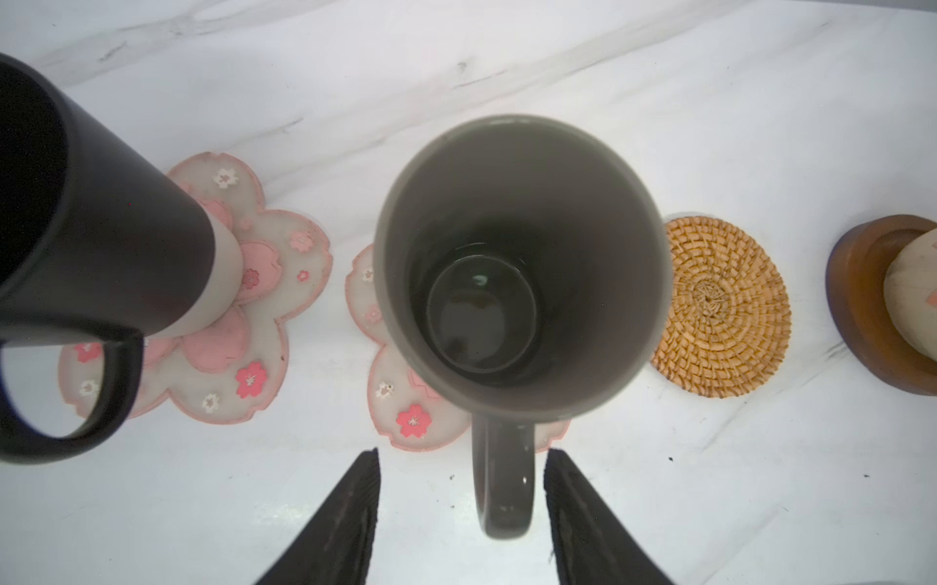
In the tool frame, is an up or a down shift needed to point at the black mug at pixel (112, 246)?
up

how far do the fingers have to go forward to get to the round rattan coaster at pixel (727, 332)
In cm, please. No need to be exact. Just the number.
10

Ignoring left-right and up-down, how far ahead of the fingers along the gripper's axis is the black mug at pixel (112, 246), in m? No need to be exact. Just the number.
0.05

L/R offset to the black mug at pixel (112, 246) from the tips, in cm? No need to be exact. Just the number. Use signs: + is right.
-12

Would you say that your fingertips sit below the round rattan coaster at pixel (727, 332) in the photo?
yes

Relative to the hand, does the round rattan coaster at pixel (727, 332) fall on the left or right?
right

